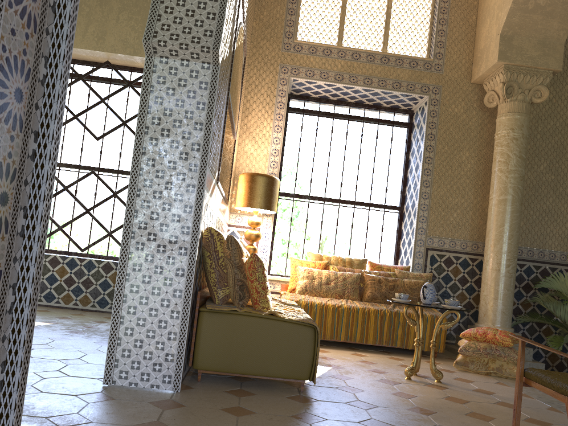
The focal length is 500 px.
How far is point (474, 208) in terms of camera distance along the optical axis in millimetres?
10070

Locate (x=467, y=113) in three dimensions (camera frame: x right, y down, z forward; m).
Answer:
(3.69, -1.99, 10.25)

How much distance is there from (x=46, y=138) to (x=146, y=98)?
369cm

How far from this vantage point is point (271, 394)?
4.89 meters

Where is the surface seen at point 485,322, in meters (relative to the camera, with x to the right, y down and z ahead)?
(3.66, 1.98, 9.05)

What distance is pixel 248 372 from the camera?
16.4 ft

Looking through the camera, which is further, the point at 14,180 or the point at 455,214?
the point at 455,214

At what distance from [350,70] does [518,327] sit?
20.0ft

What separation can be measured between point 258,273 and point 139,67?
6962 millimetres

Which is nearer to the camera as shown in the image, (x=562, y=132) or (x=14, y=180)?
(x=14, y=180)

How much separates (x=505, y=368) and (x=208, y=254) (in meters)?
4.86

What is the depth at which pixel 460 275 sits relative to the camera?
991 centimetres

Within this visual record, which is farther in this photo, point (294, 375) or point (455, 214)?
point (455, 214)

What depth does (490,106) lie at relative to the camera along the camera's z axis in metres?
9.88

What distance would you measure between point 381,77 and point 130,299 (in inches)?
291

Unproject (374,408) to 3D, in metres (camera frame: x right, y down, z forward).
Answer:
(0.87, 1.90, 4.79)

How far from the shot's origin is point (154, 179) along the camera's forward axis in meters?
4.75

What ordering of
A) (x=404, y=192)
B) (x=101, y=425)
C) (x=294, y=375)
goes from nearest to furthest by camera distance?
(x=101, y=425), (x=294, y=375), (x=404, y=192)

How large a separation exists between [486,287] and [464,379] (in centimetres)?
281

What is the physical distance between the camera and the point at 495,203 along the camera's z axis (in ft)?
30.5

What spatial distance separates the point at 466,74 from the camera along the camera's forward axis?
10323 millimetres

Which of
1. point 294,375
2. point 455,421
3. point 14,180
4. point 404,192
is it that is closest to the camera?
point 14,180

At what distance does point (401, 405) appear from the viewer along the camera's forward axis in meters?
5.03
